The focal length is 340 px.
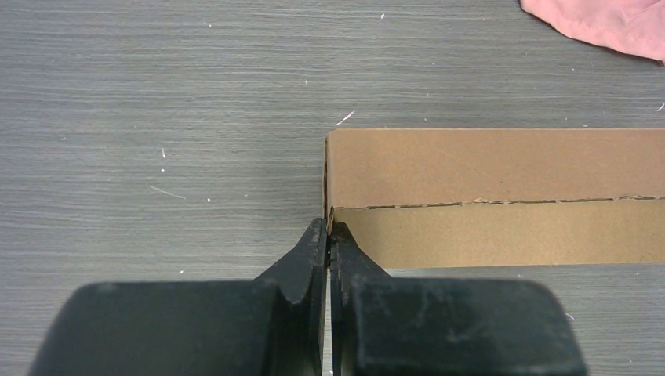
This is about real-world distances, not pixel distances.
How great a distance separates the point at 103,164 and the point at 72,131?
4.8 cm

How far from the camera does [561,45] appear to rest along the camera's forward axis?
0.368 metres

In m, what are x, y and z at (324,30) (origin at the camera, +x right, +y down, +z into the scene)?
(-0.008, -0.172, 0.362)

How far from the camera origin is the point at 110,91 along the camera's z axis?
1.132ft

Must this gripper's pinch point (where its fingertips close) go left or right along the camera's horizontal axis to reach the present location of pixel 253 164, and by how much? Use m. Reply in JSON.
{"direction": "left", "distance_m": 0.076}

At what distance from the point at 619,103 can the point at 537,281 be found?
8.48 inches

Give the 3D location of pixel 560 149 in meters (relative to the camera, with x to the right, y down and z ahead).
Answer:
(0.095, -0.017, 0.140)

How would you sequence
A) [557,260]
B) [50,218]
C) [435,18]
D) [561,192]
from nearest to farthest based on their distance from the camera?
[561,192] → [557,260] → [50,218] → [435,18]

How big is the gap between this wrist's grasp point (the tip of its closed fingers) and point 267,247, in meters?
0.194

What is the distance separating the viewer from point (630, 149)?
14.0 centimetres

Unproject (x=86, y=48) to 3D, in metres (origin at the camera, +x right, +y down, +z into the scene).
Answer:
(-0.257, -0.148, 0.350)

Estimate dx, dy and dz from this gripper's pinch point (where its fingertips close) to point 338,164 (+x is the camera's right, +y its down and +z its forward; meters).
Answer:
(0.005, -0.029, -0.009)

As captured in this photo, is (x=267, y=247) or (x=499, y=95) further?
(x=499, y=95)

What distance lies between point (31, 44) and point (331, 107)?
318 millimetres

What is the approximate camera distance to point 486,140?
145mm

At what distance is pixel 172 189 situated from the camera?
1.096 ft

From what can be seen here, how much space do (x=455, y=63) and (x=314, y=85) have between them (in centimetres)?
15.4

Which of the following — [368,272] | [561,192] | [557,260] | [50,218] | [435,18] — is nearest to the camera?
[368,272]

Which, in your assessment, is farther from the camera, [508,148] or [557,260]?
[557,260]

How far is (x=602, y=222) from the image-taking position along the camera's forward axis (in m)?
0.174

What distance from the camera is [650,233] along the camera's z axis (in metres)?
0.179

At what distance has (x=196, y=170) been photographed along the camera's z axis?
1.107 ft

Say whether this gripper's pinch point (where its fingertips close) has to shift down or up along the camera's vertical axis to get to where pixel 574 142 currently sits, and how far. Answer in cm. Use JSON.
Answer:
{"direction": "up", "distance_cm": 3.8}

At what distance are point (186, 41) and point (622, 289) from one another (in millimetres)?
514

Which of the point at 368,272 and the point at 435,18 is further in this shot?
the point at 435,18

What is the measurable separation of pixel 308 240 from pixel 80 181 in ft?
1.059

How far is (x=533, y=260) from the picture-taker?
17.9 cm
